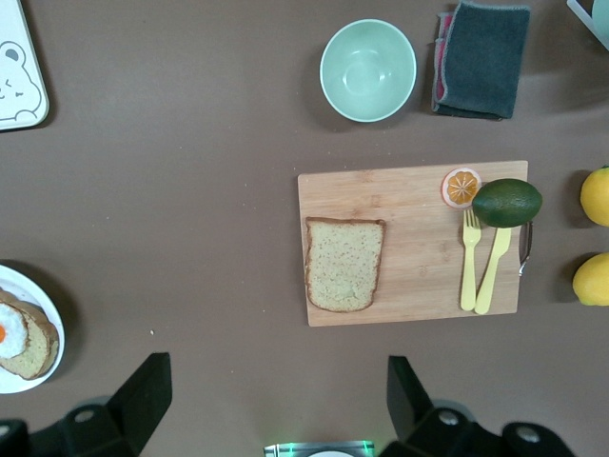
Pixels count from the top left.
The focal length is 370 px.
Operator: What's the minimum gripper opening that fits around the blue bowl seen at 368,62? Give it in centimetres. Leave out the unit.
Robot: 12.0
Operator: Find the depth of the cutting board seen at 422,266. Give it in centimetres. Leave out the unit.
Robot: 55.8
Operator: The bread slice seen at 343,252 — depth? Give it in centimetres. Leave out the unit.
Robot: 55.4
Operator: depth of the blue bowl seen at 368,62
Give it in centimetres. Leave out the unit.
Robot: 49.1
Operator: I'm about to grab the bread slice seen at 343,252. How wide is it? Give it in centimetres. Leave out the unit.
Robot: 11.1
